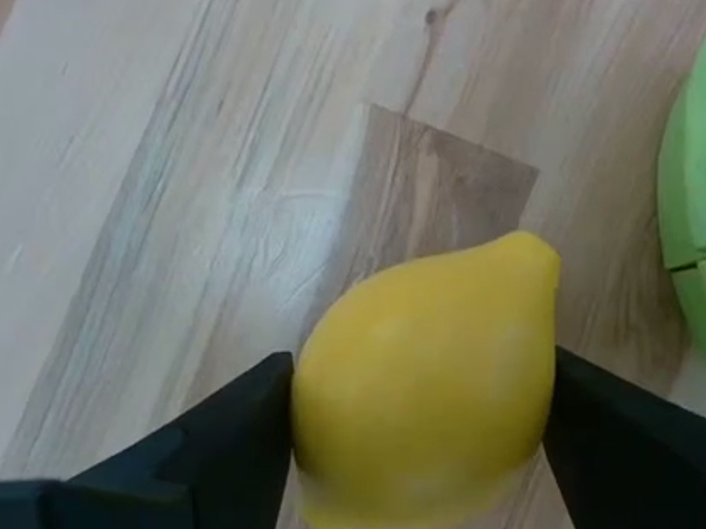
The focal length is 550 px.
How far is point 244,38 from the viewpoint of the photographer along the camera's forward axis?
0.130 metres

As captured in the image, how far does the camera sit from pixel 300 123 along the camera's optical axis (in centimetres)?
12.8

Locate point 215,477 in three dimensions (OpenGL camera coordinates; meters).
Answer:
(-0.016, -0.025, -0.065)

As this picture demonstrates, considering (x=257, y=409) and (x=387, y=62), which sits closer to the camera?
(x=257, y=409)

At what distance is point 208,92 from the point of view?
13.0 cm

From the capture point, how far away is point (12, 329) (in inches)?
5.15

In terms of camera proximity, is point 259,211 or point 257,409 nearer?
point 257,409

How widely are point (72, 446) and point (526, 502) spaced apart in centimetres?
10.4

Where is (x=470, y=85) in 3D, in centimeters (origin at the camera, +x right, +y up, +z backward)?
(2.6, 4.0, -12.4)

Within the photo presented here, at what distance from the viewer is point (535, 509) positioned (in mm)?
117

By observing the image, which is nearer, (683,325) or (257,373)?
(257,373)

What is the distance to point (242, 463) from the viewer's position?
73 mm

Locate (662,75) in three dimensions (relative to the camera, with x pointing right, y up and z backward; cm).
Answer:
(6.8, 4.2, -12.1)

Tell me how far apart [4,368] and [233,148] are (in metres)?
0.076

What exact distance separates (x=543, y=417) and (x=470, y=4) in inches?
3.62

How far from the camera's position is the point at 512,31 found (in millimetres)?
124

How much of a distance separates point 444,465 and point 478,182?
0.065 metres

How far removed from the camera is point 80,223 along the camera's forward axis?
0.131m

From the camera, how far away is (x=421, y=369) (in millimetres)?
82

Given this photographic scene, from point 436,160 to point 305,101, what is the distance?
0.033 m

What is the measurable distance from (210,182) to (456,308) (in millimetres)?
70
